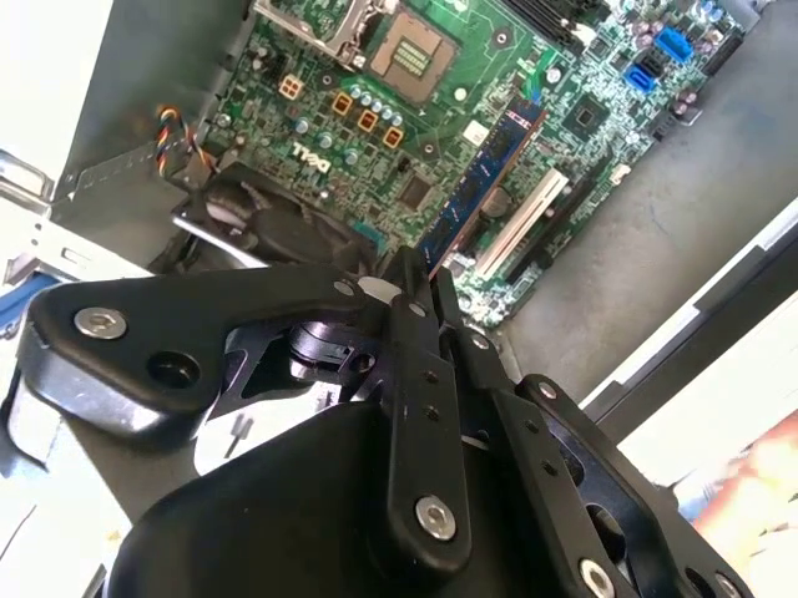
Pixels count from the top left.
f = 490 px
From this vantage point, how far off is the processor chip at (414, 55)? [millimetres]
291 mm
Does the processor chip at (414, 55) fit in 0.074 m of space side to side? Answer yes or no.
yes
